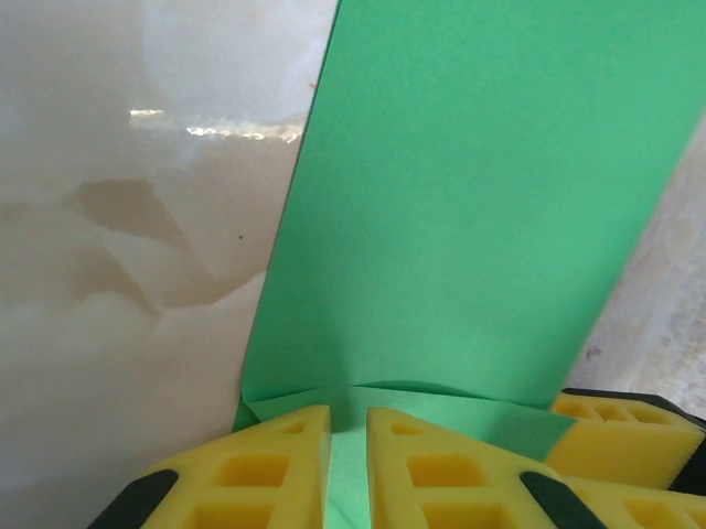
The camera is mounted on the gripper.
Query: What's the camera's distance to the point at (167, 133), in cm?
Result: Roughly 5.7cm.
Query: What's the distance to the point at (354, 256) from the camera position, in cm?
Result: Approximately 8.1cm.
Query: Depth reading at the point at (547, 170), in cm?
Result: 10.6cm from the camera.
Query: What's the depth of the point at (108, 343) in this frame, in cm?
Result: Close to 6.1cm.
Query: Estimate the distance between the camera and the point at (214, 352). Give it in cm.
Result: 7.2cm.
